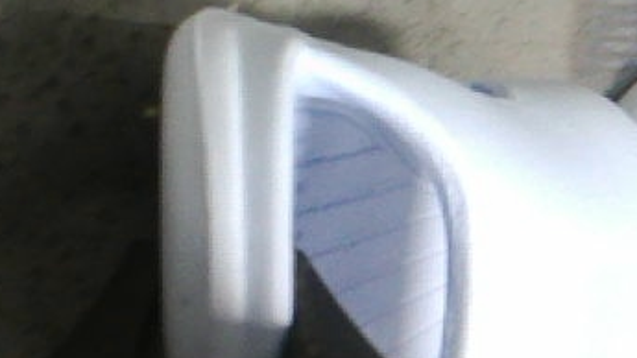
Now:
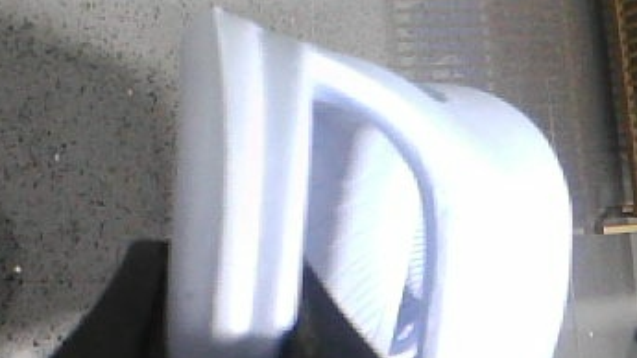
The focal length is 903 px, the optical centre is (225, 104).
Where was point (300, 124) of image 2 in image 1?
moved
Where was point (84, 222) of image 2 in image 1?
hidden
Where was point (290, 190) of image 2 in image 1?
moved
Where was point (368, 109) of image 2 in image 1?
moved
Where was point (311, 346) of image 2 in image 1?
on the gripper
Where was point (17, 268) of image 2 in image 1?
hidden
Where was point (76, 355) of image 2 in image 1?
on the gripper
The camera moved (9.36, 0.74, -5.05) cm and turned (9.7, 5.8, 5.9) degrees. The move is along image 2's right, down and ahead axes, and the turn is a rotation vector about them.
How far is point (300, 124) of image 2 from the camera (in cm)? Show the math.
In image 1: it moved, so can't triangulate
Estimated depth: about 10.8 cm
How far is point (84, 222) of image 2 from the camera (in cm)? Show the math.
In image 1: hidden, so can't triangulate
Estimated depth: about 31.9 cm
